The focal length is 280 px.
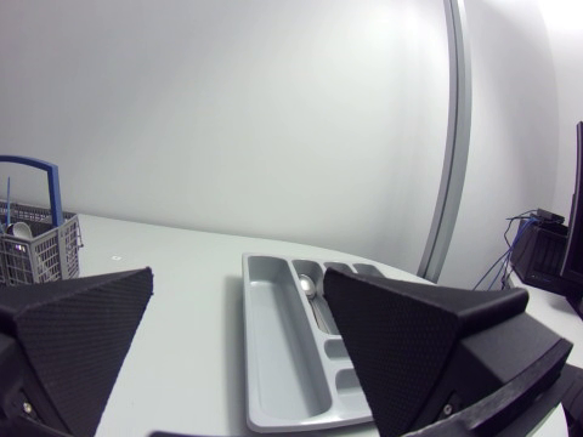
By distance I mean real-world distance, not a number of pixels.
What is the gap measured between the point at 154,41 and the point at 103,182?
0.464m

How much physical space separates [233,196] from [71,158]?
0.548 metres

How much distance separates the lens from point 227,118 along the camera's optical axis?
2.374 ft

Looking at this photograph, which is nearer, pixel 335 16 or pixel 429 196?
pixel 335 16

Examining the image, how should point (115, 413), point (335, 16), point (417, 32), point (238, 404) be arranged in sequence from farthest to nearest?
point (417, 32) → point (335, 16) → point (238, 404) → point (115, 413)

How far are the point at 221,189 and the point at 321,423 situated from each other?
2.205 feet

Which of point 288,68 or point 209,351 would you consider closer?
point 209,351

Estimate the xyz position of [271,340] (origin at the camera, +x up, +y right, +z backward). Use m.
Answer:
(-0.172, -0.023, -0.363)

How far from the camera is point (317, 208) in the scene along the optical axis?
0.840m

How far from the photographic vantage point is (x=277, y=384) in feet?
0.922

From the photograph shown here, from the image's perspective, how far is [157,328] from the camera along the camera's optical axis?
1.073 feet

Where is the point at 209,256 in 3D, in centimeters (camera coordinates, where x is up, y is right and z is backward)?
(-8.9, -18.5, -60.6)

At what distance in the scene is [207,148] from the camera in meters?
0.734

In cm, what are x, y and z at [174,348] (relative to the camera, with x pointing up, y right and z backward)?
(-16.8, -14.0, -29.8)

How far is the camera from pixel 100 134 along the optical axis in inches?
25.76

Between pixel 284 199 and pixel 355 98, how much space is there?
1.249 feet

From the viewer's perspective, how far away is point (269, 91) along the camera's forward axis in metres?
0.726

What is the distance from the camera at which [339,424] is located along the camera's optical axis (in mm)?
208

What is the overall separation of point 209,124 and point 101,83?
37.9 centimetres

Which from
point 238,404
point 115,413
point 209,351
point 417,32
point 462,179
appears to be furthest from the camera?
point 417,32

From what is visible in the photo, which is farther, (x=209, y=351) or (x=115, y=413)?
(x=209, y=351)

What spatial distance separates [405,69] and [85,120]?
41.35 inches

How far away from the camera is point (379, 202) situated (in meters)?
0.876
